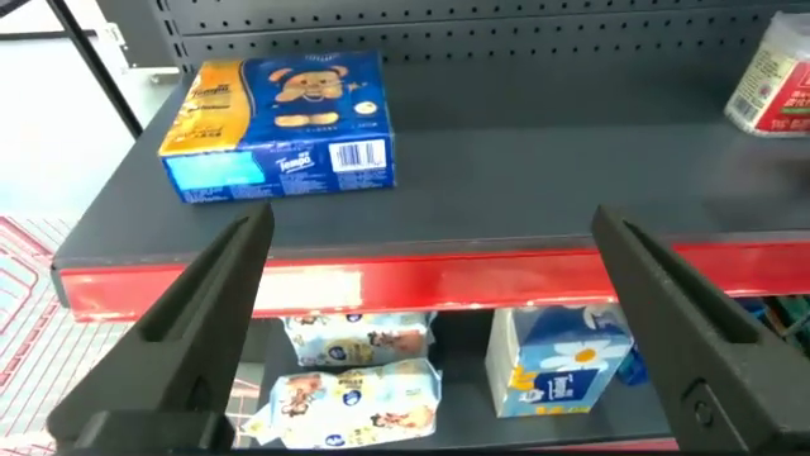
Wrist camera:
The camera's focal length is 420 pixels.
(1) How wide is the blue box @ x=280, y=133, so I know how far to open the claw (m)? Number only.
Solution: 0.157
